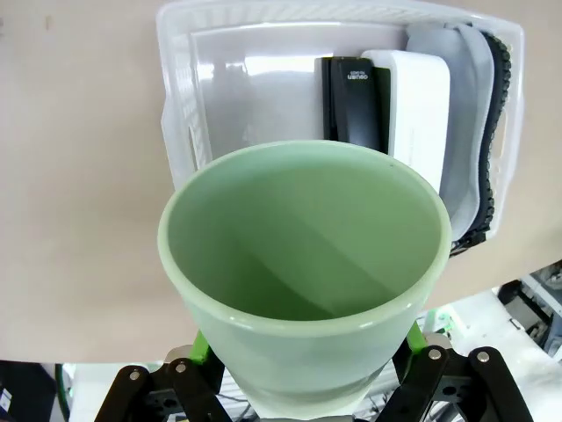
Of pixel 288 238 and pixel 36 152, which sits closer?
pixel 288 238

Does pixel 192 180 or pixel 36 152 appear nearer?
pixel 192 180

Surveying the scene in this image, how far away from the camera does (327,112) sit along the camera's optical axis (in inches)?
10.31

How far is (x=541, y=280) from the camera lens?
186.5 cm

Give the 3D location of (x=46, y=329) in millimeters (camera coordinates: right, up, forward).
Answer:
(-317, -135, 318)

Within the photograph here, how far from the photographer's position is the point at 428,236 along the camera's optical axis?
0.09 metres

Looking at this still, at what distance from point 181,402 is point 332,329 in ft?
0.18

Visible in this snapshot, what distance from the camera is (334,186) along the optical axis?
12.3 centimetres

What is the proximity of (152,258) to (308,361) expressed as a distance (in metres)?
0.28

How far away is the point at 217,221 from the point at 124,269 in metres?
0.25

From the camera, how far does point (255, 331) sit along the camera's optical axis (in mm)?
65

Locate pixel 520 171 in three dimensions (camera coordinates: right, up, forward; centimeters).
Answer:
(33.5, 7.9, 36.7)

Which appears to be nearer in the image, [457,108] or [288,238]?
[288,238]

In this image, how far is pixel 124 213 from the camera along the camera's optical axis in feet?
0.91

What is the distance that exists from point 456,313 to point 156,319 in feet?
2.05

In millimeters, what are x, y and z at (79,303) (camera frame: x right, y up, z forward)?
(-246, -91, 312)

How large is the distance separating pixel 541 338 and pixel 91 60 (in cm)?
326.4

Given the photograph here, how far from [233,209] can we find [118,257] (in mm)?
238

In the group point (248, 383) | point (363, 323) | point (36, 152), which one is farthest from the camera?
point (36, 152)

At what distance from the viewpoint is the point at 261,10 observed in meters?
0.18

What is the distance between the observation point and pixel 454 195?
24.2 centimetres

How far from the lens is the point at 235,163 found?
0.11 m

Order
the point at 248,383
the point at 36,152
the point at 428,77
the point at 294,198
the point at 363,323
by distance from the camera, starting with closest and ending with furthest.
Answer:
1. the point at 363,323
2. the point at 248,383
3. the point at 294,198
4. the point at 428,77
5. the point at 36,152
